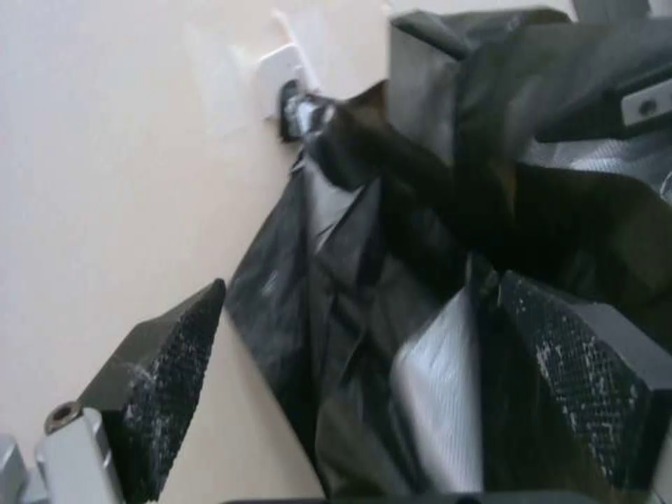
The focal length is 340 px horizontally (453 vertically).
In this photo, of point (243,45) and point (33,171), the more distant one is point (243,45).
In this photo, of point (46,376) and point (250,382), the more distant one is point (250,382).
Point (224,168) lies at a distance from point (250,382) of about 5 inches.
